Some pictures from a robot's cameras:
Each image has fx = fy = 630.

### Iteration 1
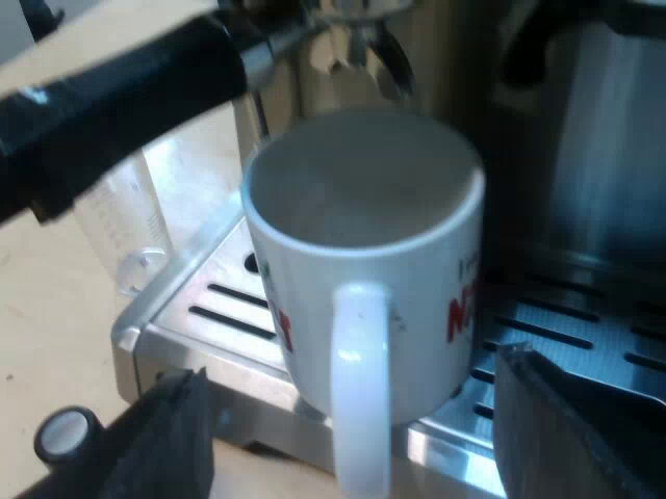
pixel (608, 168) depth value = 10.4 in
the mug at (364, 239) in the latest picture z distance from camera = 10.3 in
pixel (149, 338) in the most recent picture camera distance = 11.7 in

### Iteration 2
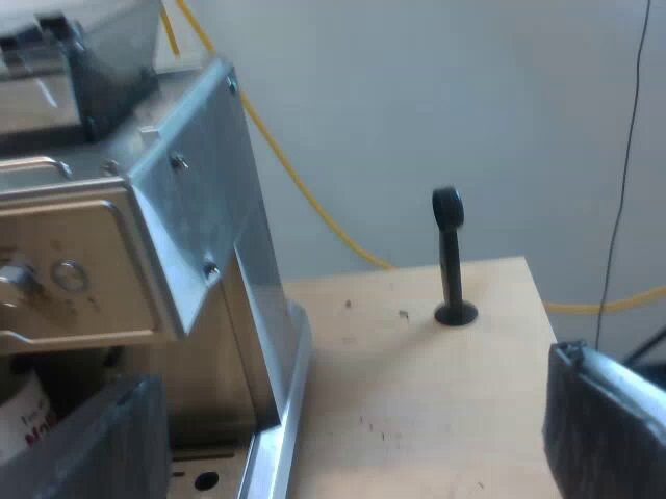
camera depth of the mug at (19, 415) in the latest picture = 18.8 in
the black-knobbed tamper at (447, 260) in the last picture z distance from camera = 27.0 in

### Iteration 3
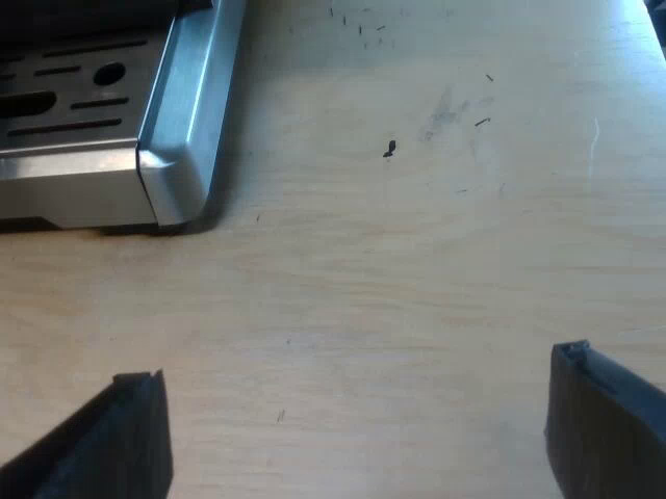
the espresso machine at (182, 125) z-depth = 13.2 in
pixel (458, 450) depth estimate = 10.7 in
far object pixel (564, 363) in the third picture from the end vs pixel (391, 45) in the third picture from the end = pixel (564, 363) in the third picture from the end
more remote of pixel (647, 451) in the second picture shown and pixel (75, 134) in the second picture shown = pixel (75, 134) in the second picture shown
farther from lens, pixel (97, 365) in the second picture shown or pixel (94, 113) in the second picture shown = pixel (97, 365) in the second picture shown
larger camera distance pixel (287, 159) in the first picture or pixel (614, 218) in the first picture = pixel (614, 218) in the first picture
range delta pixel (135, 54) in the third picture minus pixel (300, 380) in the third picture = 2.6 in
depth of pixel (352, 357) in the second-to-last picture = 27.3 in
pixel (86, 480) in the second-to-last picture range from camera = 3.0 in
